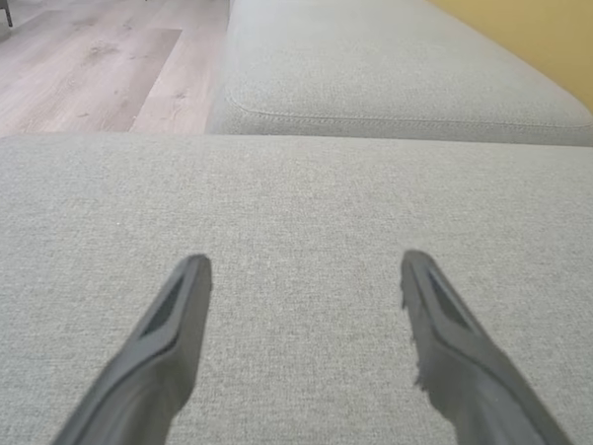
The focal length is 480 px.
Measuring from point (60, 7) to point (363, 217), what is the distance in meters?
2.802

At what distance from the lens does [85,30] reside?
2.168m

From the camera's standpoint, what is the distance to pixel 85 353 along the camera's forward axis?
22.9 centimetres

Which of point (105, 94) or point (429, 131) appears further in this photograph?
point (105, 94)

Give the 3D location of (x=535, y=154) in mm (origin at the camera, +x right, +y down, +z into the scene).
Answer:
(228, -65, 457)

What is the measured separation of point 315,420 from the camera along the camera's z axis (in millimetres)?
207

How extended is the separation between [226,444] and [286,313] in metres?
0.075

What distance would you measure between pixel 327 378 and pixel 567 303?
0.487ft

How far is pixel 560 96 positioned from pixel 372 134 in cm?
31.2

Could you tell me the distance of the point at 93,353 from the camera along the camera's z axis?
0.753 ft

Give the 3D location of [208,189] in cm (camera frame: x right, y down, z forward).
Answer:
(-6.5, -2.4, 35.7)

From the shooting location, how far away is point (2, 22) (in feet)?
7.243

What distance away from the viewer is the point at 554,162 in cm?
43.6

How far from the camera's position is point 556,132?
25.54 inches

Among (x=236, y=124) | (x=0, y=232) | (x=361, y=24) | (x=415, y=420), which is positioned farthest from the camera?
(x=361, y=24)

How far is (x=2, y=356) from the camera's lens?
22.7 cm

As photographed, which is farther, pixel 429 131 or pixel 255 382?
pixel 429 131

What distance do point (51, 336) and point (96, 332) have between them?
0.021m

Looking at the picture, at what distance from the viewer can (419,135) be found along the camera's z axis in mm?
639

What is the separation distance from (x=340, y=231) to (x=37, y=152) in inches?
11.07

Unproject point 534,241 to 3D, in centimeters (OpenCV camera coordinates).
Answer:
(15.7, 1.2, 31.5)

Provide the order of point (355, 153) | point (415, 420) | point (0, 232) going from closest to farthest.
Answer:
point (415, 420) < point (0, 232) < point (355, 153)

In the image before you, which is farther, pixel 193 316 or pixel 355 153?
pixel 355 153
